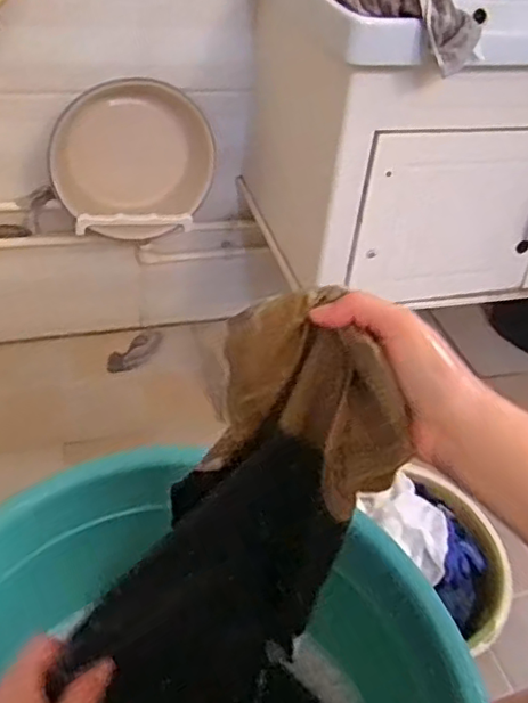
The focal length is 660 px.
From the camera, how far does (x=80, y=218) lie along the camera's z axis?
3.652 ft

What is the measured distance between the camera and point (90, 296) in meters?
1.520

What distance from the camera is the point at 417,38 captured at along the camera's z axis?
74.5cm

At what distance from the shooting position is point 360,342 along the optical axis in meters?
0.369

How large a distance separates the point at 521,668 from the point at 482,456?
2.764 feet

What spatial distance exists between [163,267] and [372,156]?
2.299ft

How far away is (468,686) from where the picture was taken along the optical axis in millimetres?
523

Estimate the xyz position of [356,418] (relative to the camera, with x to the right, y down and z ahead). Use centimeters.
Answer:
(5.1, 3.3, 38.4)

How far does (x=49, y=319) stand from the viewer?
154.0cm

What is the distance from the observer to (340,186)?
0.935m

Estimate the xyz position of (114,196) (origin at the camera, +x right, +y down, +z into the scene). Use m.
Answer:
(-0.292, -0.309, 1.246)

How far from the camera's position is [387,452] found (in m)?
0.377

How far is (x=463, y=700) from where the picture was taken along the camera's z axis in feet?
1.710

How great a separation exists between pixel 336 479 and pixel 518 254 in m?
0.842

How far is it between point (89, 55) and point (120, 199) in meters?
0.279

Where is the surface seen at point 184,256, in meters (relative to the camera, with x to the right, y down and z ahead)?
(-0.180, -0.223, 1.464)
